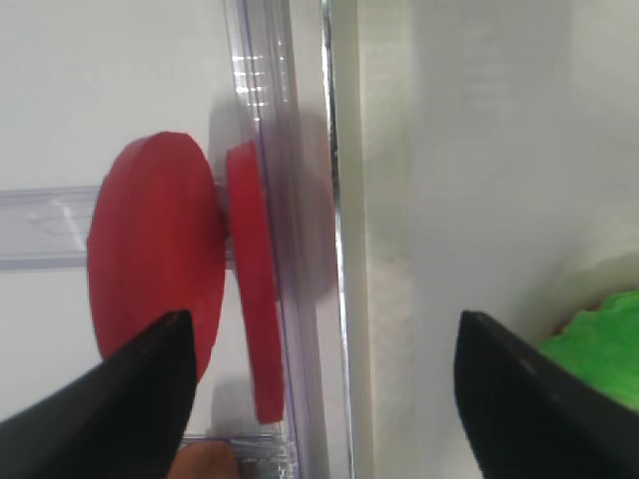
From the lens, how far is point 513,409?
0.288 feet

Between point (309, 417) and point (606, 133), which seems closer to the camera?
point (606, 133)

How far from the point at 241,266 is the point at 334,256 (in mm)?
82

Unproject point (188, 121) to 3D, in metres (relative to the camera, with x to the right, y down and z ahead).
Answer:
(-0.050, -0.036, 0.183)

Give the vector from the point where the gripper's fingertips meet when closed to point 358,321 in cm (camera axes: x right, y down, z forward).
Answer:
(1.5, 1.6, 8.6)

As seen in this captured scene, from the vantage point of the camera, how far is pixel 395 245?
0.19m

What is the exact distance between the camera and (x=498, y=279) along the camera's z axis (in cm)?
19.5

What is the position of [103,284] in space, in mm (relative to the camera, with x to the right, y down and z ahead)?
(-50, 16, 113)

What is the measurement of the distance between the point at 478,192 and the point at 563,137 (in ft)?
0.11

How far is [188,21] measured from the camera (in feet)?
0.56

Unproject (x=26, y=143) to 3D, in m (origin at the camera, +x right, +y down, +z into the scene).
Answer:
(-0.115, -0.029, 0.192)

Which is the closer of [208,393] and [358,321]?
[358,321]

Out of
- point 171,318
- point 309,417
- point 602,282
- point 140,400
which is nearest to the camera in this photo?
point 140,400

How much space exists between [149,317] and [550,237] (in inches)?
5.72

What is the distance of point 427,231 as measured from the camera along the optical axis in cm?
19.0

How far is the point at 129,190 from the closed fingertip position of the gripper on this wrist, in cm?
5.9

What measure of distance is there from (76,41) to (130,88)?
0.02 m

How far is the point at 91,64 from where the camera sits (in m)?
0.18

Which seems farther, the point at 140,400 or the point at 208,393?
the point at 208,393

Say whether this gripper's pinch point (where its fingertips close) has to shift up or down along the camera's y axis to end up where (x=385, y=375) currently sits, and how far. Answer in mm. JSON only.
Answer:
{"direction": "down", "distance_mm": 42}

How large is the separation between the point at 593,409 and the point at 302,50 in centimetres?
13.8

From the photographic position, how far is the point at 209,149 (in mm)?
186

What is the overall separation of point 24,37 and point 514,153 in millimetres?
182

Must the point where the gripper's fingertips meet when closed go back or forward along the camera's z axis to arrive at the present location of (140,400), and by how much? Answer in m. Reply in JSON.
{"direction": "back", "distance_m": 0.032}

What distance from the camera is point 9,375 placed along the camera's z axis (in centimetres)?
23.3

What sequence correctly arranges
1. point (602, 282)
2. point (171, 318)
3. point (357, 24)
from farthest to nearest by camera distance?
point (602, 282), point (357, 24), point (171, 318)

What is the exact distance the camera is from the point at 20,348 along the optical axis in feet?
0.74
